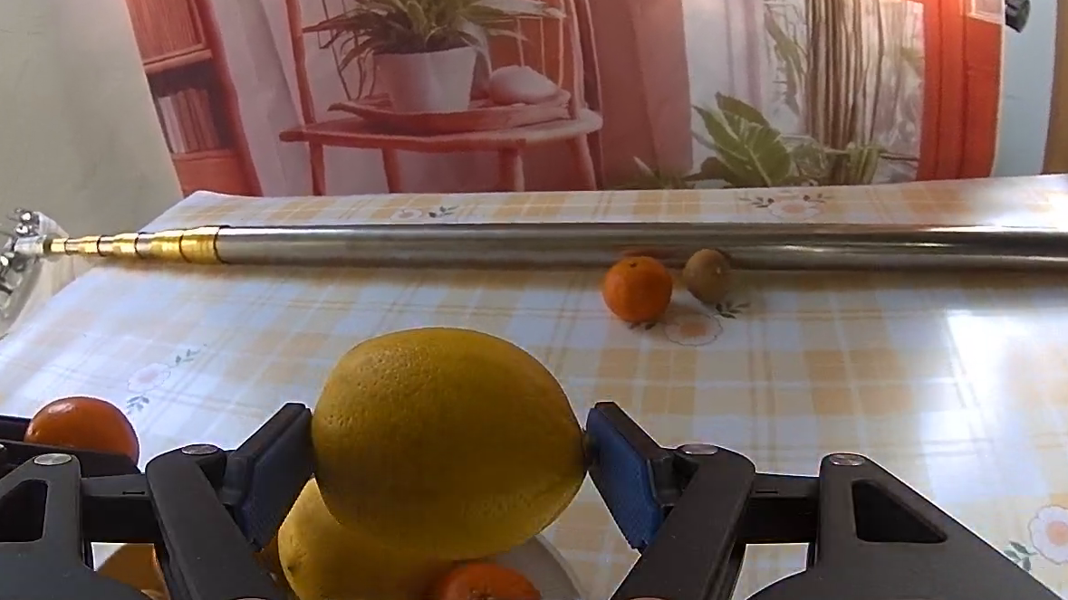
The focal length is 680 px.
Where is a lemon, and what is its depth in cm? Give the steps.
Pixel: (448, 441)
Opposite edges: (313, 443), (582, 443)
Size in the image = 582 − 313 = 269 px
Physical size ≈ 5.2 cm
Depth = focal length × physical size ÷ size in the image = 680 × 5.2 ÷ 269 = 13.1 cm
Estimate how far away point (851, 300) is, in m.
0.329
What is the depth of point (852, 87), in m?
0.643
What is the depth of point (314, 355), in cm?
38.7
